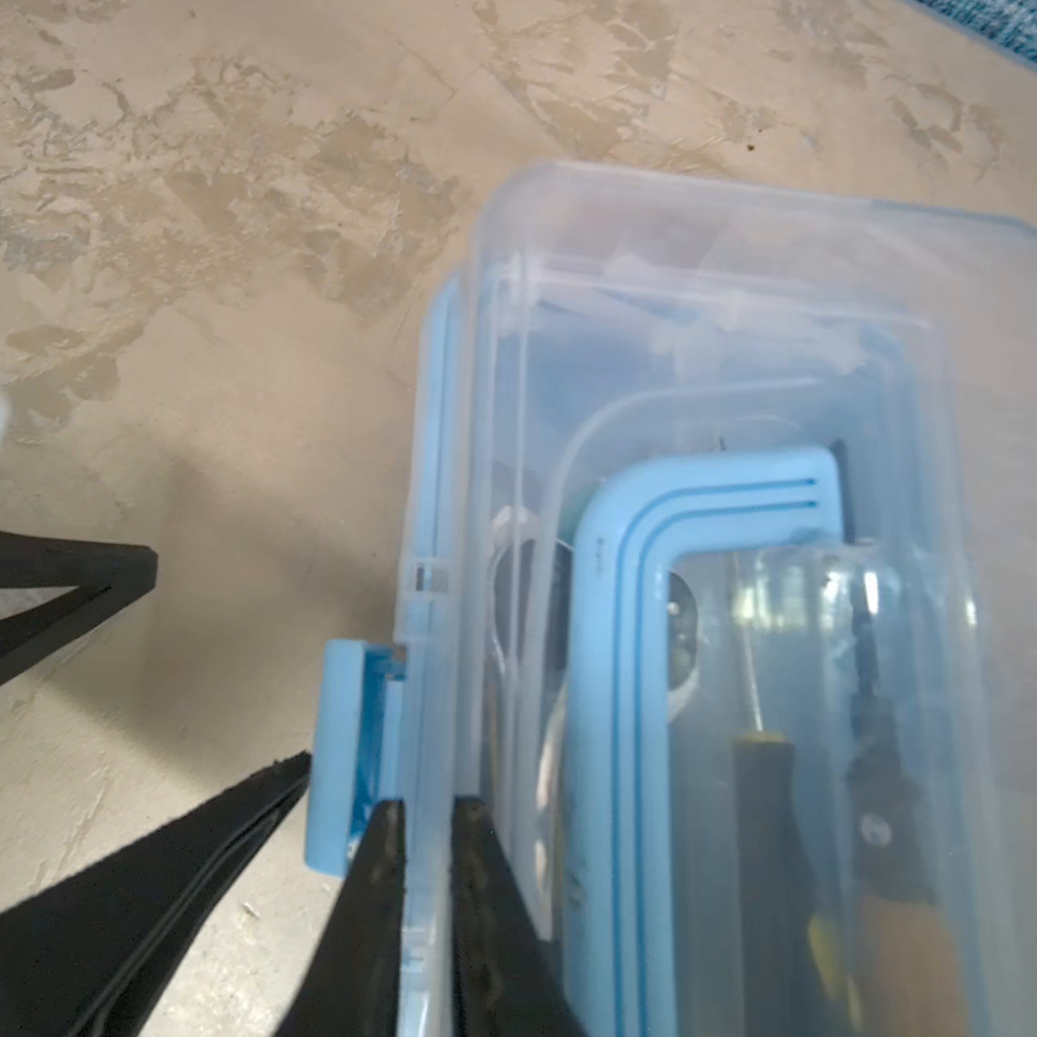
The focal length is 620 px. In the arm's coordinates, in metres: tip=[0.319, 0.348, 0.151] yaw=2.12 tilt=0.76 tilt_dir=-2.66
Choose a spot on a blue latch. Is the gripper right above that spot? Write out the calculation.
Blue latch: at (347, 759)
Where the gripper would land: (398, 755)
Offset right in the image ≈ -0.014 m
Offset up in the image ≈ 0.007 m
Image right, in the arm's axes = (cos(yaw), sin(yaw)) = (cos(2.12), sin(2.12)) = (-0.522, 0.853)
Image up, in the arm's axes = (-sin(yaw), cos(yaw)) = (-0.853, -0.522)
Move = offset right × image right + offset up × image up = -0.014 × (-0.522, 0.853) + 0.007 × (-0.853, -0.522) = (0.001, -0.016) m
Goal = tip + move = (0.319, 0.348) + (0.001, -0.016) = (0.320, 0.332) m
Length of the move = √(0.001² + (-0.016)²) = 0.016 m
Lined up (within 0.02 m)? 0.016 < 0.02, so yes
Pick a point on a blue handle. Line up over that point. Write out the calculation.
Blue handle: at (654, 540)
Where the gripper would land: (398, 755)
Offset right in the image ≈ 0.045 m
Offset up in the image ≈ 0.047 m
Image right, in the arm's axes = (cos(yaw), sin(yaw)) = (cos(2.12), sin(2.12)) = (-0.522, 0.853)
Image up, in the arm's axes = (-sin(yaw), cos(yaw)) = (-0.853, -0.522)
Move = offset right × image right + offset up × image up = 0.045 × (-0.522, 0.853) + 0.047 × (-0.853, -0.522) = (-0.064, 0.014) m
Goal = tip + move = (0.319, 0.348) + (-0.064, 0.014) = (0.255, 0.362) m
Length of the move = √((-0.064)² + 0.014²) = 0.066 m
Lined up before the move (within 0.02 m)? 0.066 ≥ 0.02, so no
